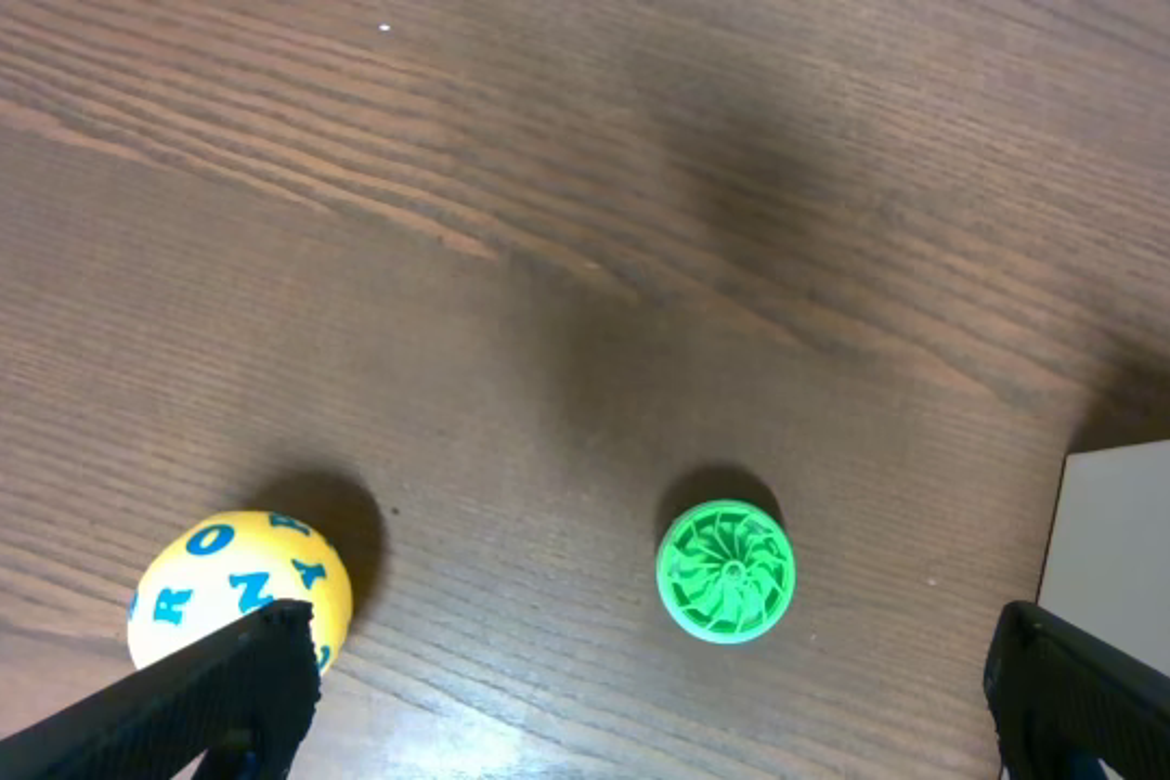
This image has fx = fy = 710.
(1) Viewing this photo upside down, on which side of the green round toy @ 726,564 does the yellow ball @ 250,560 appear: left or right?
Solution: Right.
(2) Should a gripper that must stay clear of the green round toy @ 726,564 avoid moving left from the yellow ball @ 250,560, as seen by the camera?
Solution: No.
